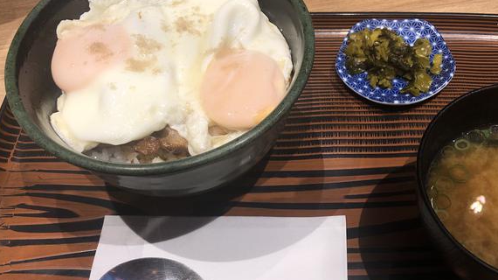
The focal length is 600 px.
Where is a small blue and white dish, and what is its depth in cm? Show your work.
Pixel: (399, 83)
Edge pixels: (338, 74), (449, 51)
Size in the image = sqrt((449 - 338)**2 + (74 - 51)**2) = 113 px
Physical size ~ 7.4 cm
Depth = focal length * physical size / size in the image = 600 * 7.4 / 113 = 39.3 cm
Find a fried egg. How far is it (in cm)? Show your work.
Pixel: (168, 66)
Edge pixels: (56, 82), (288, 49)
Size in the image = sqrt((288 - 56)**2 + (82 - 49)**2) = 234 px
Physical size ~ 12.3 cm
Depth = focal length * physical size / size in the image = 600 * 12.3 / 234 = 31.5 cm
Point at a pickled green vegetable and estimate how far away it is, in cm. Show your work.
Pixel: (391, 59)
Edge pixels: (346, 46), (439, 73)
Size in the image = sqrt((439 - 346)**2 + (73 - 46)**2) = 97 px
Physical size ~ 6.4 cm
Depth = focal length * physical size / size in the image = 600 * 6.4 / 97 = 39.6 cm
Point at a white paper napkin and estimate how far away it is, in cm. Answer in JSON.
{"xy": [228, 274], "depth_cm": 31.4}
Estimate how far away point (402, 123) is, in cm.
37.8
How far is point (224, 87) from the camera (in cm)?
31.0
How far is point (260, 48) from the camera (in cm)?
32.7
